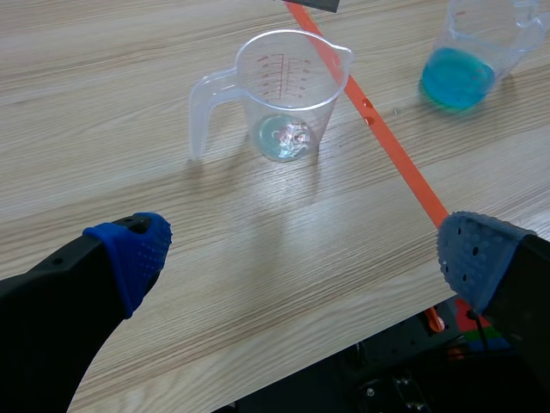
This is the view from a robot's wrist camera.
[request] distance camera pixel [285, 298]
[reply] I'd estimate 28.3cm.
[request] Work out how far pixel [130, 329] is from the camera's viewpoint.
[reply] Depth: 26.4cm.
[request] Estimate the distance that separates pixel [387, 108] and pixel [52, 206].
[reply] The distance is about 35.6cm.
